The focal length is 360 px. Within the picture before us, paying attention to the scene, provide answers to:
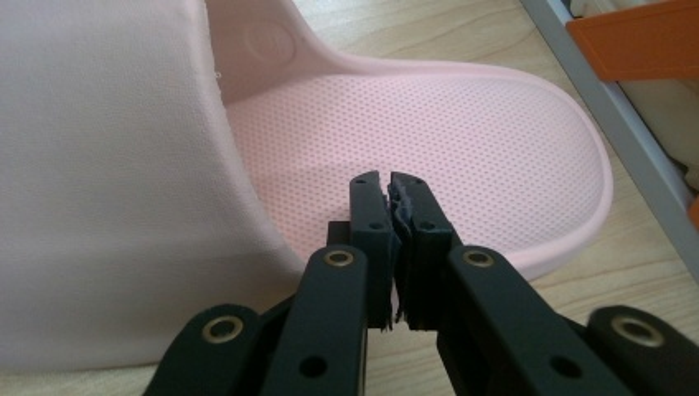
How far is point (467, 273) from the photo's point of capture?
0.223 ft

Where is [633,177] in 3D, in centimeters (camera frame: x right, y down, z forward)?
(13.6, -1.0, 17.0)

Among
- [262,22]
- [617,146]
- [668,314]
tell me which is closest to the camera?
[262,22]

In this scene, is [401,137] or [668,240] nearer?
[401,137]

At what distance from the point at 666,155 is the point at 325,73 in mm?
163

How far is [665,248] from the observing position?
161 mm

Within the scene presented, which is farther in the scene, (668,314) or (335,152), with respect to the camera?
(668,314)

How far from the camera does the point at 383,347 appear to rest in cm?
12.4

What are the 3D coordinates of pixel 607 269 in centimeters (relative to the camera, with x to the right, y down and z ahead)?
(11.0, 3.1, 15.2)

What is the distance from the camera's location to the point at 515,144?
13.0cm

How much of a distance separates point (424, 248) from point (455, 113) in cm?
7.3

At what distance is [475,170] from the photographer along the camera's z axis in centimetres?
11.9

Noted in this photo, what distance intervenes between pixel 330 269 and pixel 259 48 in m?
0.082

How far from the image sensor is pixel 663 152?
6.54 inches

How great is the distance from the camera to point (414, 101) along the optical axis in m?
0.132

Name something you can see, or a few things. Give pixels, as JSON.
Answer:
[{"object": "wide strap", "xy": [106, 165]}]

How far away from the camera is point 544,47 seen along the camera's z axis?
194 mm
